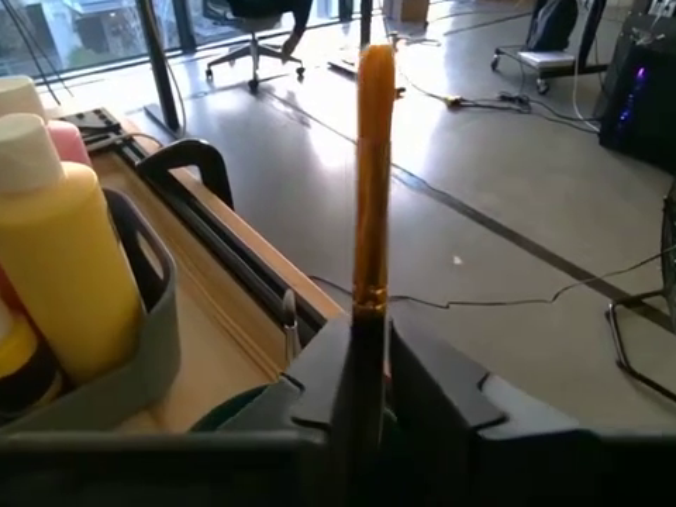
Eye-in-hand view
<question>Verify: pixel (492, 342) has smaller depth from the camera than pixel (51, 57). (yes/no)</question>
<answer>yes</answer>
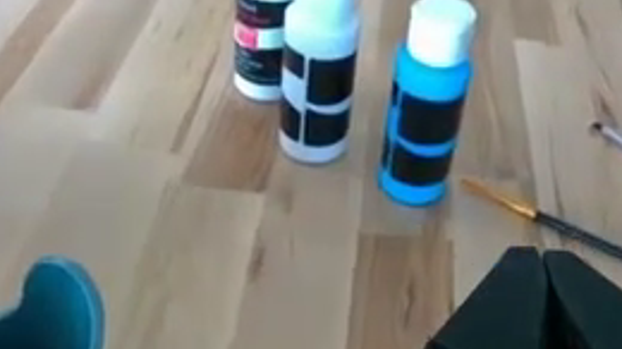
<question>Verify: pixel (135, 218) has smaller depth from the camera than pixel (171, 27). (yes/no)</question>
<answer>yes</answer>
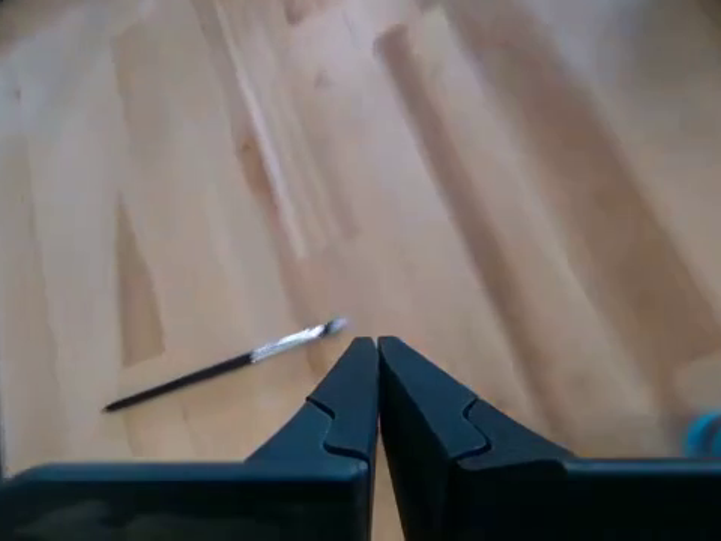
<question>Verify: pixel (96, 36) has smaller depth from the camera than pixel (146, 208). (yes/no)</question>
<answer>no</answer>
